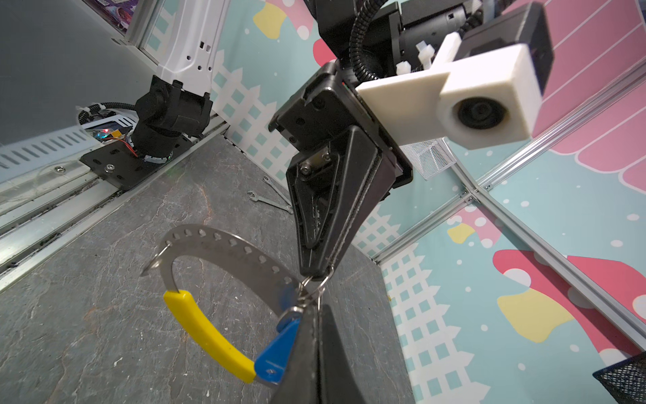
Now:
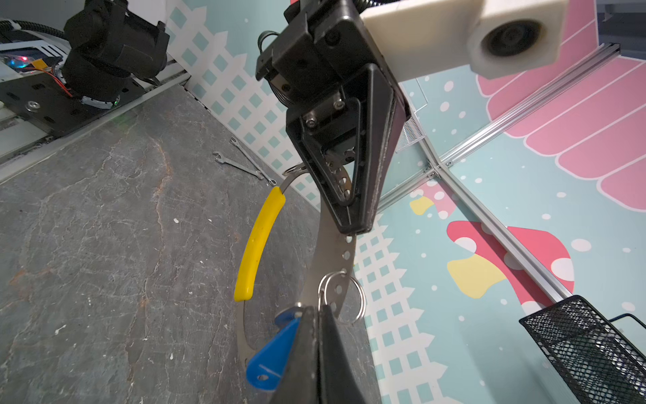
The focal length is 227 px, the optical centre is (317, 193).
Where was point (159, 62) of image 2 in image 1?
[204, 123]
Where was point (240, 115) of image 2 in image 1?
[272, 155]
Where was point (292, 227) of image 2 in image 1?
hidden
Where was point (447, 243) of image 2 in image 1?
[495, 276]
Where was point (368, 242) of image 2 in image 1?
[404, 274]
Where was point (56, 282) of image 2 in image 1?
[117, 317]
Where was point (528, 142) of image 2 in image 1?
[580, 158]
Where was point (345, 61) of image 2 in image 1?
moved
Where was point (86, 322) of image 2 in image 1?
[138, 355]
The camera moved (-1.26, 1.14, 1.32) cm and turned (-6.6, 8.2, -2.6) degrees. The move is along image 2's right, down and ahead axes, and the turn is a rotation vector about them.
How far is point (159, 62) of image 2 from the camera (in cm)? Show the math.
Same point in image 1: (204, 123)
Lens distortion: small, but non-square pixels can throw off triangulation
Depth: about 31.3 cm
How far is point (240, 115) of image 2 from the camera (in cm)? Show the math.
Same point in image 1: (272, 155)
Lens distortion: small
Without the rotation = (272, 155) rotated by (6.6, -8.2, 2.6) degrees = (238, 122)
Parallax in y = 122 - 115 = 7 px, too small to triangulate
Depth: about 69.0 cm
